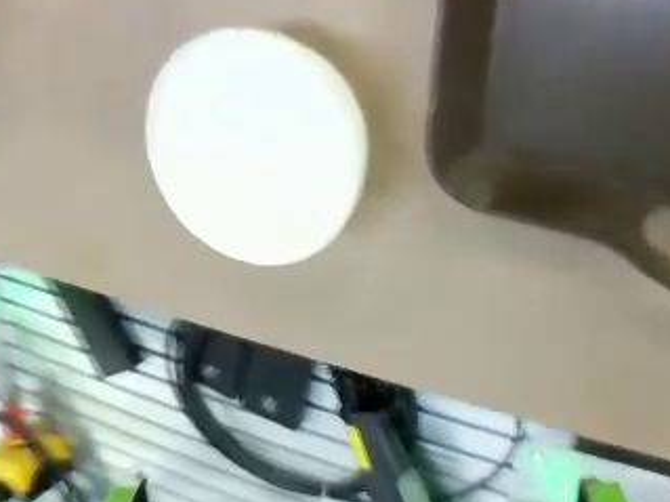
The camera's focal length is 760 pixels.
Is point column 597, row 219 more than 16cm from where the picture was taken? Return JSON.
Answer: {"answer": true}
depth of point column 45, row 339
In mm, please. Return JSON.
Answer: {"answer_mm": 794}
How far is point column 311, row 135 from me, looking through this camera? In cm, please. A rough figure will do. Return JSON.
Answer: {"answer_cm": 34}
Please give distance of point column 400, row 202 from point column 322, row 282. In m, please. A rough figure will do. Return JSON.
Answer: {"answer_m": 0.07}
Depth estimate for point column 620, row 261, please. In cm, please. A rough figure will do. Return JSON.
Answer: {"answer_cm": 35}
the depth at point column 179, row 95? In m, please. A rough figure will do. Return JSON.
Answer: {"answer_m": 0.36}
